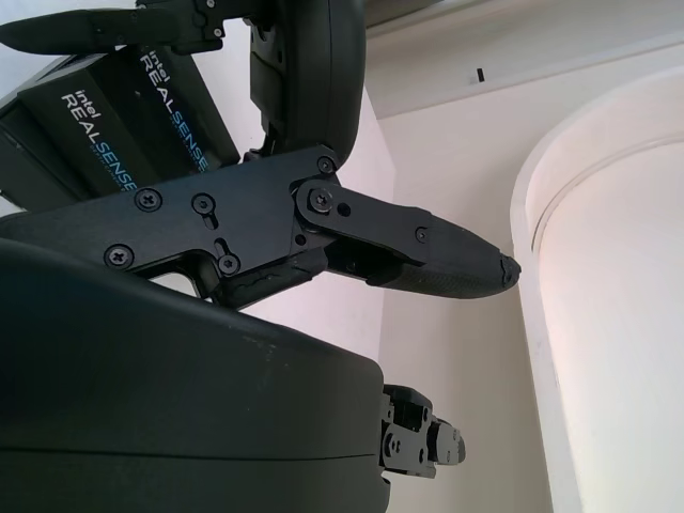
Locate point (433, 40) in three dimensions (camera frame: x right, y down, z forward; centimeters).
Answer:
(33.1, -86.9, 167.0)

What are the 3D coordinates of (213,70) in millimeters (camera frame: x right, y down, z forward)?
(-137, -187, 417)

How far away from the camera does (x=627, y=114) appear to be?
0.94 meters

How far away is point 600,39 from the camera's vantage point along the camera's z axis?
1.26 metres

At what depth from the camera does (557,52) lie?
51.83 inches

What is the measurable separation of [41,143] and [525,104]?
4.215 ft

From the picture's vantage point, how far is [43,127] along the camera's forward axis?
0.657ft

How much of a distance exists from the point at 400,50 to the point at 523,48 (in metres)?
0.51

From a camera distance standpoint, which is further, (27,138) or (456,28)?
(456,28)

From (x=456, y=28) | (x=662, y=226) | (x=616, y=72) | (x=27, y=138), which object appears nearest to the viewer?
(x=27, y=138)

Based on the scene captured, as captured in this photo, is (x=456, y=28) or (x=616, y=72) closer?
(x=616, y=72)

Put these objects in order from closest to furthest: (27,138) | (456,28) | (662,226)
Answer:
(27,138)
(662,226)
(456,28)

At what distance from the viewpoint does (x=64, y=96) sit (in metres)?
0.20

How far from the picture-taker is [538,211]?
39.43 inches

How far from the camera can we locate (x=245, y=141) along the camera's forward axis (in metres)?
0.44

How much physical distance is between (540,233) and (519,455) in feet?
1.67

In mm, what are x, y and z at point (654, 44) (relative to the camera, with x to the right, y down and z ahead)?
(815, -571, 1117)

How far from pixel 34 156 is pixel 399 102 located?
1.42 metres

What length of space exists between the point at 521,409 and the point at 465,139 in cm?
78.3

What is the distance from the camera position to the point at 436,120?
4.420 feet

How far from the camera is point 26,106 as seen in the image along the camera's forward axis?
0.19m

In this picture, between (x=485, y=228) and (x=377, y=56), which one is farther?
(x=377, y=56)

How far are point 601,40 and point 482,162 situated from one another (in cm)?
55.4
